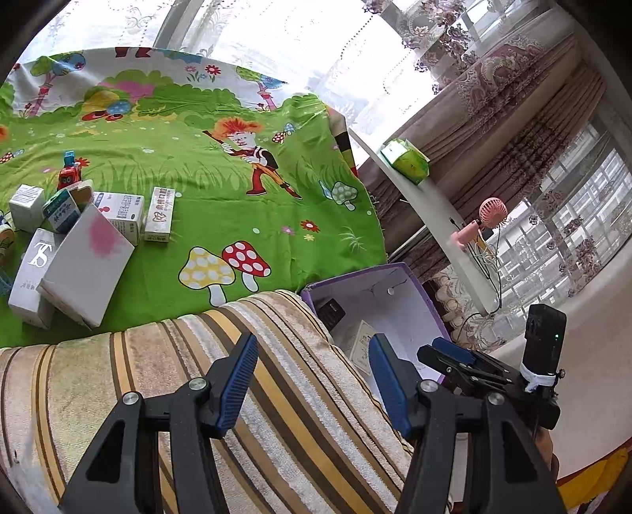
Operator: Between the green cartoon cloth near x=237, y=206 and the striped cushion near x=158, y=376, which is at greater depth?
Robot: the green cartoon cloth
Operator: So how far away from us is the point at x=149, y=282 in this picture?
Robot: 20.4 cm
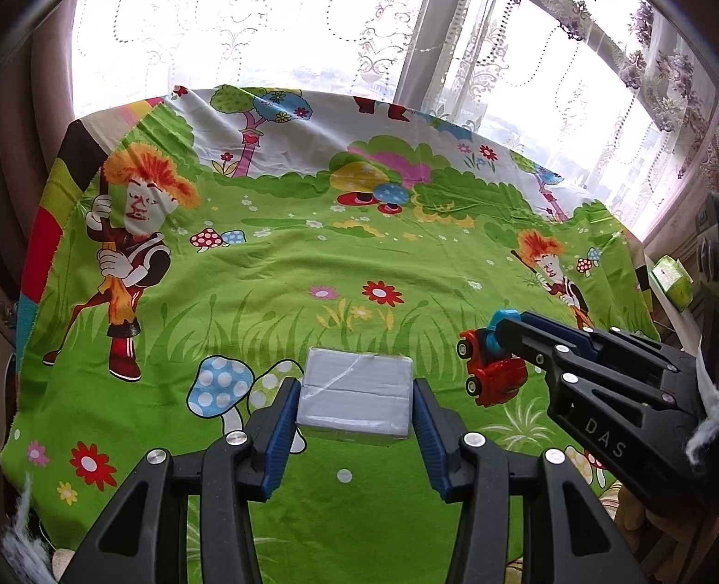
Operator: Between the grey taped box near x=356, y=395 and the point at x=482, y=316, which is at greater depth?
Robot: the point at x=482, y=316
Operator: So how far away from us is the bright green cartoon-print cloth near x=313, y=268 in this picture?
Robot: 28.0 cm
